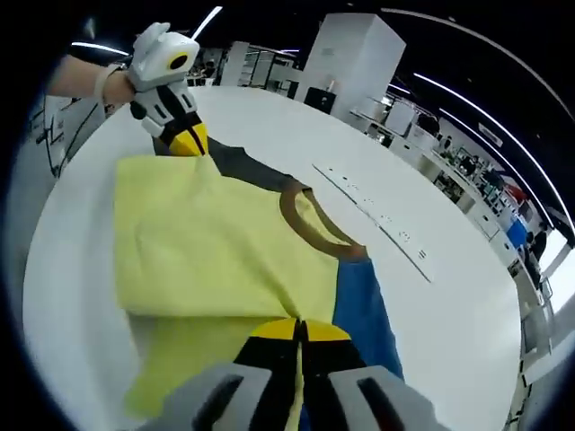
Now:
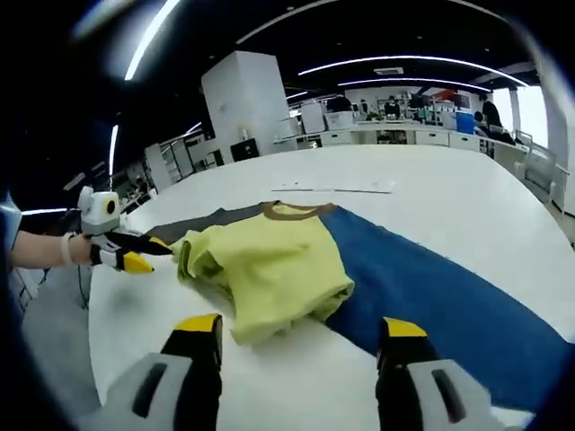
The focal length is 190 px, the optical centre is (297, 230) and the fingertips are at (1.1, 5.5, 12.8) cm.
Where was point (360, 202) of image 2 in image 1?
[392, 265]
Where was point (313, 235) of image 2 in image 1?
[313, 286]
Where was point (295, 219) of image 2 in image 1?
[309, 240]
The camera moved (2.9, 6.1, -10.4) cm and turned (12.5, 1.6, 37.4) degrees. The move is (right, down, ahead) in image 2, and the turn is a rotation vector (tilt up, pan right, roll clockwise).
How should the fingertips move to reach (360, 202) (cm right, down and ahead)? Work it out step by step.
Same point in image 1: (392, 265)
Lens distortion: too large to triangulate
Depth ≈ 32.0 cm
Right of the camera ≈ 11.2 cm
Down from the camera ≈ -5.0 cm
Offset = (right, down, depth) − fingertips = (11.2, -5.0, 32.0) − (1.1, 5.5, 12.8) = (10.1, -10.5, 19.2) cm
Between the fingers? no
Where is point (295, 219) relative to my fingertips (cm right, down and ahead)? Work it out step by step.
Same point in image 1: (309, 240)
Lens distortion: small
Corrected for the turn = (309, 240) rotated by (-12.5, -1.6, -37.4) degrees = (321, 272)
Shift in y = 272 − 219 = 53 px
Pixels from centre = 272 − 230 = 42 px
Depth = (focal length × move down − pixels from centre × move ahead) / shift = (190 × 6.1 − 42 × (-10.4)) / 53 = (1159 − (-436.8)) / 53 = 1595.8 / 53 = 30.1 cm
Right of the camera = (x − centre x) × depth / focal length = (295 − 297) × 30.1 / 190 = -0.3 cm
Down from the camera = (y − centre y) × depth / focal length = (219 − 230) × 30.1 / 190 = -1.7 cm
Offset = (right, down, depth) − fingertips = (-0.3, -1.7, 30.1) − (1.1, 5.5, 12.8) = (-1.4, -7.2, 17.3) cm
Between the fingers? no
